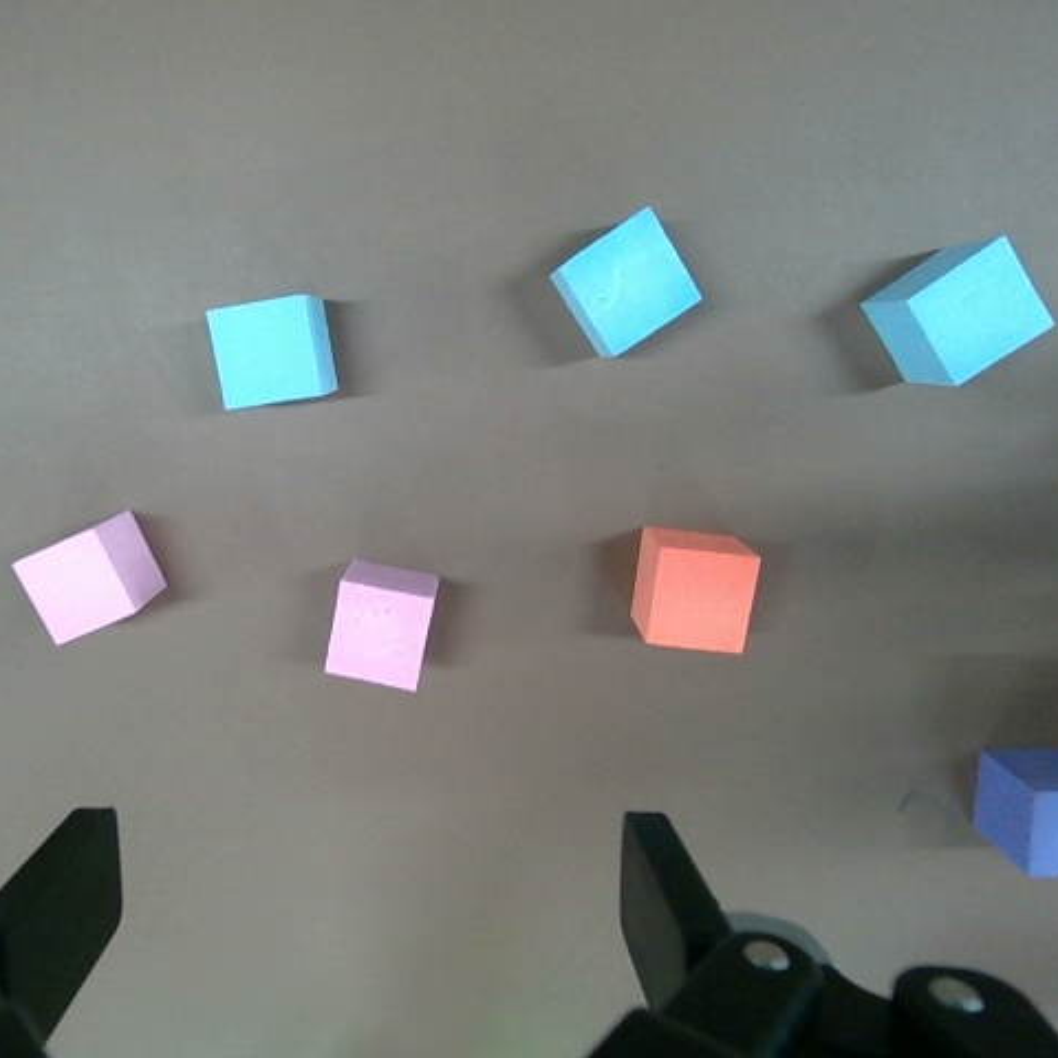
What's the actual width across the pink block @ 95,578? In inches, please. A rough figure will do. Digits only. 3
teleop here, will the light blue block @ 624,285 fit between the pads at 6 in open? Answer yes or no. Yes
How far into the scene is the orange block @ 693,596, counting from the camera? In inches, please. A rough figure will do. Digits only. 20
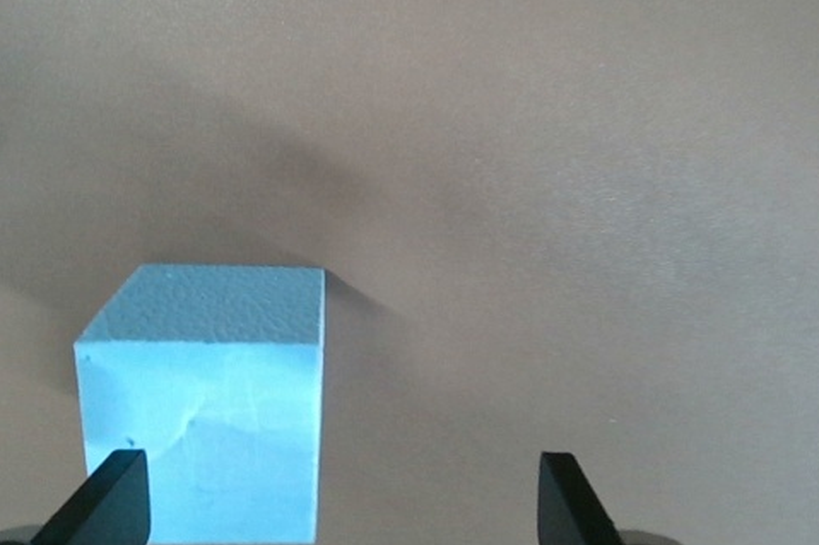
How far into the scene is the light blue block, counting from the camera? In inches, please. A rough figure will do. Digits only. 6
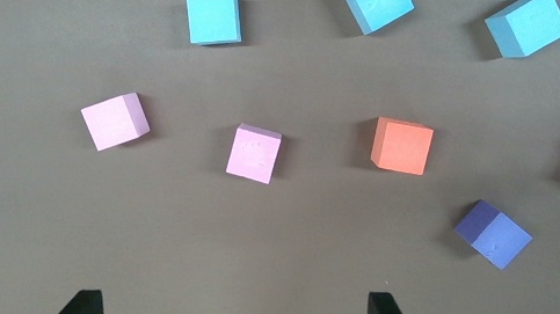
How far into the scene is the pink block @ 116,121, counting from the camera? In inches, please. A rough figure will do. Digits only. 24
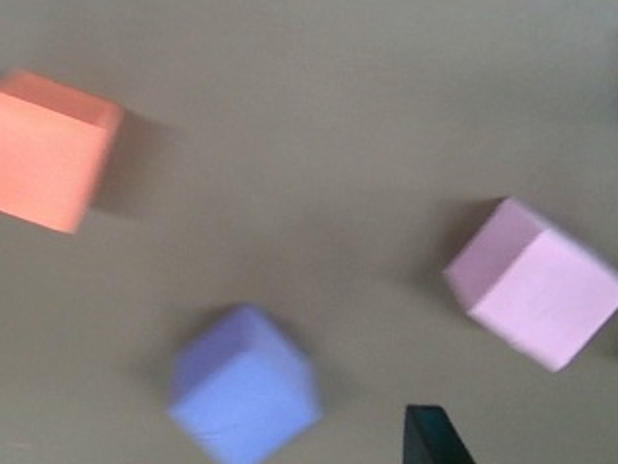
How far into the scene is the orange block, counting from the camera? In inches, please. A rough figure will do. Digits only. 15
